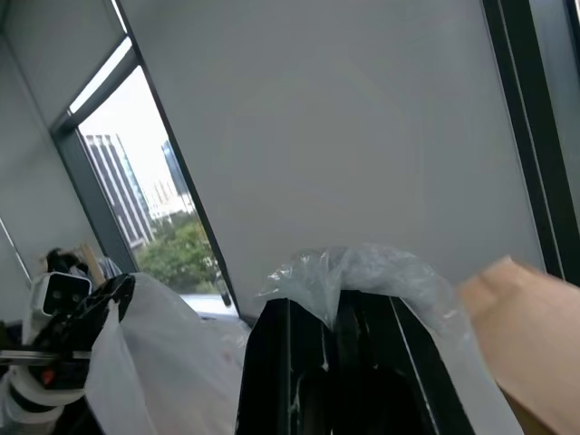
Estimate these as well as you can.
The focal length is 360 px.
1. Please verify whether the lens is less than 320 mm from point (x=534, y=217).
no
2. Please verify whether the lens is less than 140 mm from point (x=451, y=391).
yes
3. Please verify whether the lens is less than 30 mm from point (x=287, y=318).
no
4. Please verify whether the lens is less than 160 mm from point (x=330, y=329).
yes
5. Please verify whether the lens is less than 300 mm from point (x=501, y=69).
no
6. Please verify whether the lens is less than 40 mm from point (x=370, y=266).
no
